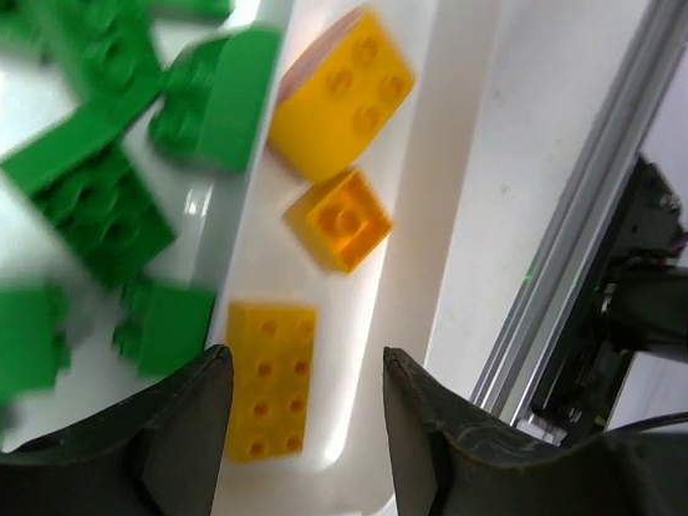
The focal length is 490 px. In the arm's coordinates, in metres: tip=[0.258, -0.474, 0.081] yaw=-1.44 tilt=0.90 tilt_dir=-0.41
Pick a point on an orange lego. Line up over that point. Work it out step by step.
Orange lego: at (340, 223)
Spot straight below the gripper: (248, 332)
Offset right in the image ≈ 0.041 m
Offset up in the image ≈ 0.041 m
Image right, in the arm's axes = (cos(yaw), sin(yaw)) = (cos(-1.44), sin(-1.44)) = (0.130, -0.991)
Image up, in the arm's axes = (-sin(yaw), cos(yaw)) = (0.991, 0.130)
Move = offset right * image right + offset up * image up = 0.041 * (0.130, -0.991) + 0.041 * (0.991, 0.130) = (0.046, -0.035) m
Target = tip + move = (0.258, -0.474) + (0.046, -0.035) = (0.304, -0.509) m
Length of the move = sqrt(0.046^2 + (-0.035)^2) = 0.058 m
Lined up to begin with (within 0.02 m)? 0.058 >= 0.02, so no
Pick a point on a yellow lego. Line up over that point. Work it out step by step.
Yellow lego: at (351, 80)
Spot straight below the gripper: (248, 332)
Offset right in the image ≈ 0.030 m
Offset up in the image ≈ 0.090 m
Image right, in the arm's axes = (cos(yaw), sin(yaw)) = (cos(-1.44), sin(-1.44)) = (0.130, -0.991)
Image up, in the arm's axes = (-sin(yaw), cos(yaw)) = (0.991, 0.130)
Move = offset right * image right + offset up * image up = 0.030 * (0.130, -0.991) + 0.090 * (0.991, 0.130) = (0.093, -0.018) m
Target = tip + move = (0.258, -0.474) + (0.093, -0.018) = (0.351, -0.492) m
Length of the move = sqrt(0.093^2 + (-0.018)^2) = 0.095 m
Lined up to begin with (within 0.02 m)? 0.095 >= 0.02, so no
